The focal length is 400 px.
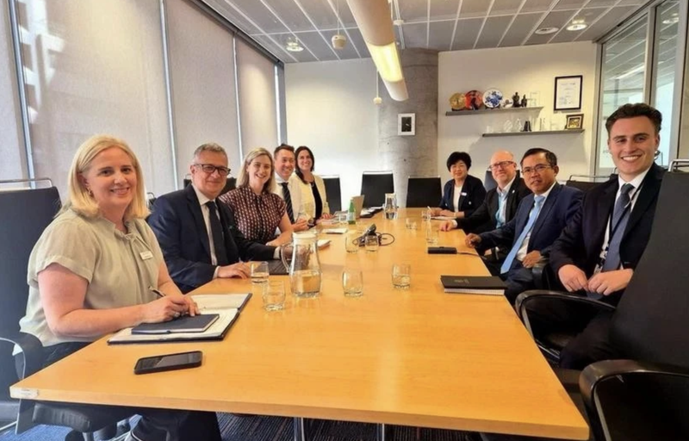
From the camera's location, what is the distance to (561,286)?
81.5 inches

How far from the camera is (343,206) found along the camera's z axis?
6777 millimetres

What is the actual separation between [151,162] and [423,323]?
11.1 ft

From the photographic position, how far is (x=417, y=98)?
6031mm

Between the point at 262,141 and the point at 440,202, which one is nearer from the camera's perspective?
the point at 440,202

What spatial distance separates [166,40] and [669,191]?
13.6 feet

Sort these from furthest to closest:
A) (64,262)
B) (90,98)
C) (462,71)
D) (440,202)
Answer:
(462,71) > (440,202) > (90,98) > (64,262)

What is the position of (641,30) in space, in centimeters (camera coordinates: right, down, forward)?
(353, -226, 472)

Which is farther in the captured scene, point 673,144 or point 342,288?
point 673,144

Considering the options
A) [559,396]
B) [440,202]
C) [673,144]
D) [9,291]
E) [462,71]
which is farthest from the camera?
[462,71]

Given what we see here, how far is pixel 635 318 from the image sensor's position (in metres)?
1.25

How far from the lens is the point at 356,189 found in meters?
6.84

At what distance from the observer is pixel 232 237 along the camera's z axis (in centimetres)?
212

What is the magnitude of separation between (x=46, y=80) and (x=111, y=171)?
6.27ft

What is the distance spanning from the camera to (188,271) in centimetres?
174

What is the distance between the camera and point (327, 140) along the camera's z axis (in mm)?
6781

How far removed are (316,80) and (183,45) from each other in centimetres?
287

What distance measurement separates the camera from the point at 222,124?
5016 mm

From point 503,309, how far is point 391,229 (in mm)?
1810

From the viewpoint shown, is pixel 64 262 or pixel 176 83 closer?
pixel 64 262

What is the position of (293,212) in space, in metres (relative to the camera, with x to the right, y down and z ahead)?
(-0.48, -0.08, 3.70)

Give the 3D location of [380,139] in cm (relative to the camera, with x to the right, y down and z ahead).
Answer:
(57, -128, 631)

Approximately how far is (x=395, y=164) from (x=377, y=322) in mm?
5280
